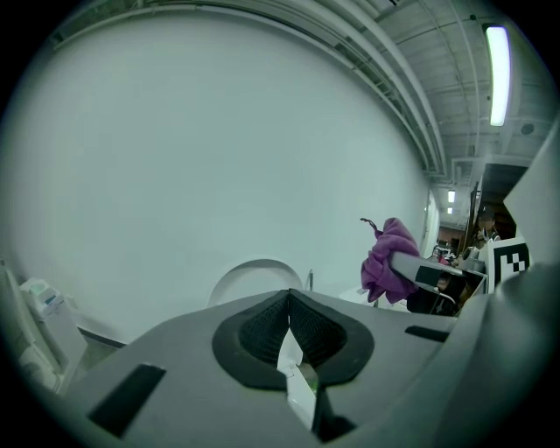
- Measure the straight-line distance from the cloth located at 388,259 to the point at 228,114. Answer in m. Roughly is fine. Digits only.
= 0.85
- Depth reading at the cloth located at 388,259 (m)? Roughly is fine. Digits only.
= 0.15
- Depth of the point at 319,229 from the viewer (m)? Roughly is fine. Digits only.
= 0.89
